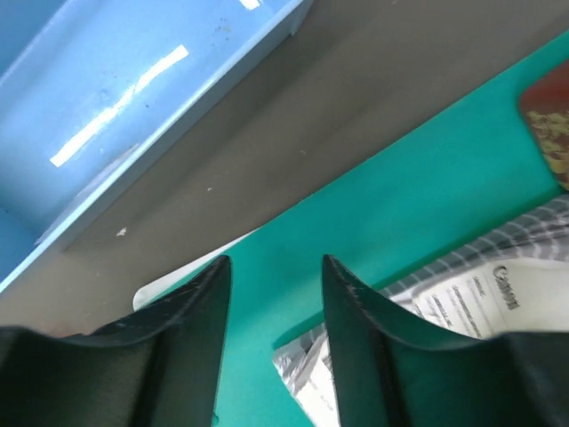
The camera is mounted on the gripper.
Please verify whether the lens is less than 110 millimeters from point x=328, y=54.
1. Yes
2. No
2

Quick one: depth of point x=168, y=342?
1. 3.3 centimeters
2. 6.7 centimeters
2

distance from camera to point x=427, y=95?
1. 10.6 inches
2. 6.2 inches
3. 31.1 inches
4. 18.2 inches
2

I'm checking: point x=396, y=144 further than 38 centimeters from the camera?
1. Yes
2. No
2

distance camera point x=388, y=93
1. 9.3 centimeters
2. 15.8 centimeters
2

